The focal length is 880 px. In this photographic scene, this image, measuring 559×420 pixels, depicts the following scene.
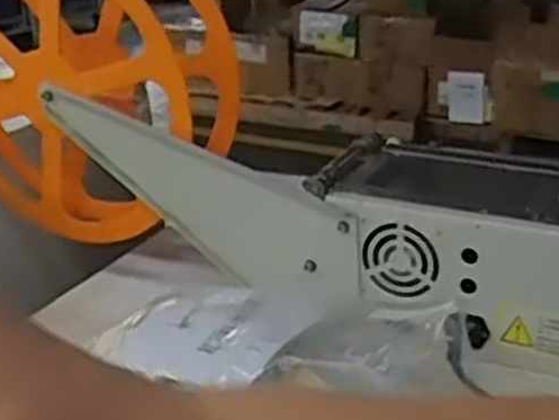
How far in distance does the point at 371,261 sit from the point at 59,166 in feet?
1.259

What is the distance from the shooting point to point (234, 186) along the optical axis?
84.0cm

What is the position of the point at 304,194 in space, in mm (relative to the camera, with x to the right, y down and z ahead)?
(23, -15, 812)

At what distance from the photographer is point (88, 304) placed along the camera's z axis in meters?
1.013

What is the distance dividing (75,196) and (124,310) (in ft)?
0.453

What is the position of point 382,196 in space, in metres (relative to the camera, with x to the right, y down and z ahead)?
(0.096, -0.012, 0.807)

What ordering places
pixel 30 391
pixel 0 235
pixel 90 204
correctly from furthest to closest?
pixel 0 235 → pixel 90 204 → pixel 30 391

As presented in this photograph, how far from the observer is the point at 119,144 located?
2.942ft

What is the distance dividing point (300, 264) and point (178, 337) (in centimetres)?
15.5

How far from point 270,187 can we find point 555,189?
28.3 centimetres

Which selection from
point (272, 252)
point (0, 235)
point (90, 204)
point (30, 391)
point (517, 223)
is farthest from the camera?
point (0, 235)

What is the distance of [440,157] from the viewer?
2.934ft

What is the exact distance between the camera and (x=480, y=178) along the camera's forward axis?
88.4 centimetres

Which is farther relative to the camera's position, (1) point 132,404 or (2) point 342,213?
(2) point 342,213

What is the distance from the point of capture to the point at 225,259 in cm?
88.4

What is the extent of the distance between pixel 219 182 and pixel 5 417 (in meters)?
0.661

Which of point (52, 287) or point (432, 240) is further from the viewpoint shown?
point (52, 287)

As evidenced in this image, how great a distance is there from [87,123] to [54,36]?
0.092 metres

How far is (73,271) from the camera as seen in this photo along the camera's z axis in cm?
127.0

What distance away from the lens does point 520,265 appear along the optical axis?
2.433 feet

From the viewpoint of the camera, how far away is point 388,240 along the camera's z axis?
2.583ft

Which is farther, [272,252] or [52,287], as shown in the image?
[52,287]

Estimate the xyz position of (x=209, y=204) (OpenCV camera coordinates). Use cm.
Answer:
(-6.7, -0.6, 86.5)
